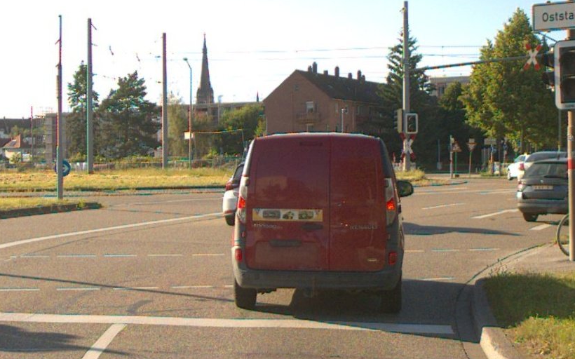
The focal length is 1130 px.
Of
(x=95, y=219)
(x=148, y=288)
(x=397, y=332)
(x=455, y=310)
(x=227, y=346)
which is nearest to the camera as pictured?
(x=227, y=346)

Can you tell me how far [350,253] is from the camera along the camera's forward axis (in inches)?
428

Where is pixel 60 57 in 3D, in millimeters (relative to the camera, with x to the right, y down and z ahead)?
(-6097, -3116, 30219)

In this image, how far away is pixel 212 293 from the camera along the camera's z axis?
508 inches

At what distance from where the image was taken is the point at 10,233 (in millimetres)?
21220

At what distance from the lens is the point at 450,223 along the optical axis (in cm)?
2535

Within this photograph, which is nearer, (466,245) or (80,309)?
(80,309)

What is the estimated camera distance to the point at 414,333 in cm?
1016

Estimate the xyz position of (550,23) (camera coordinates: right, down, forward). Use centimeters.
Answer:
(398, -225, 1726)

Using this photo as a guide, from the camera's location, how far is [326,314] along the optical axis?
1121cm

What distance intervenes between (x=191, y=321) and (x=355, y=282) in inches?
62.8

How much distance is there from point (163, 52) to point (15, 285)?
59.2 metres

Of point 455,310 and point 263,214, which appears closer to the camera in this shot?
point 263,214

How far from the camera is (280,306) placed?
465 inches

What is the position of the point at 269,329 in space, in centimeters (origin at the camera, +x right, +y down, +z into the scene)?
(-16, 129, 1022)

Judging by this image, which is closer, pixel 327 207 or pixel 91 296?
pixel 327 207

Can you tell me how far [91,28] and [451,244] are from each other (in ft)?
152

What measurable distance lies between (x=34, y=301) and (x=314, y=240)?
303cm

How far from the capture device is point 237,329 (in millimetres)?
10128

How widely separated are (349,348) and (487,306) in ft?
7.76

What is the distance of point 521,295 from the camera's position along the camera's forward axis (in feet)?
36.8

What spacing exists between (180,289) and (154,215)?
14464mm

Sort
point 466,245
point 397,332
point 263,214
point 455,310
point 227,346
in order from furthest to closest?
point 466,245 → point 455,310 → point 263,214 → point 397,332 → point 227,346
